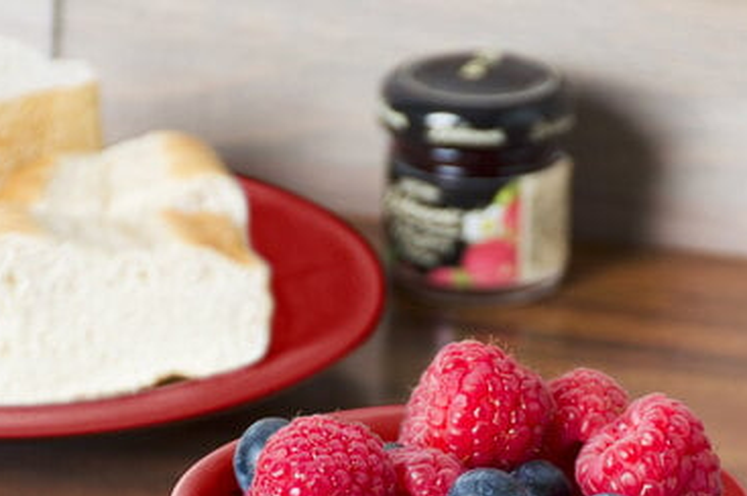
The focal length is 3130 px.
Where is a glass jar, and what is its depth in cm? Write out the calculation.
Position in the image: (477, 177)
Edge pixels: (473, 51), (481, 299)
Span in pixels = sqrt((481 - 473)^2 + (299 - 51)^2) = 248 px
Physical span: about 6.0 cm
Depth = focal length * physical span / span in pixels = 3130 * 6.0 / 248 = 75.7 cm
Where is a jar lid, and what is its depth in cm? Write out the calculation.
Position in the image: (477, 100)
Edge pixels: (383, 98), (568, 102)
Span in pixels = sqrt((568 - 383)^2 + (102 - 98)^2) = 185 px
Physical span: about 4.4 cm
Depth = focal length * physical span / span in pixels = 3130 * 4.4 / 185 = 74.4 cm
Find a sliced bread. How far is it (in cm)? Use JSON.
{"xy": [108, 303], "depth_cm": 67.9}
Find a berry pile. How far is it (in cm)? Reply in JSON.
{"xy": [483, 490], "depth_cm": 50.9}
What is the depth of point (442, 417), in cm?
53.1
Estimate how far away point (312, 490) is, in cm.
51.1
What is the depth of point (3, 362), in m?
0.676
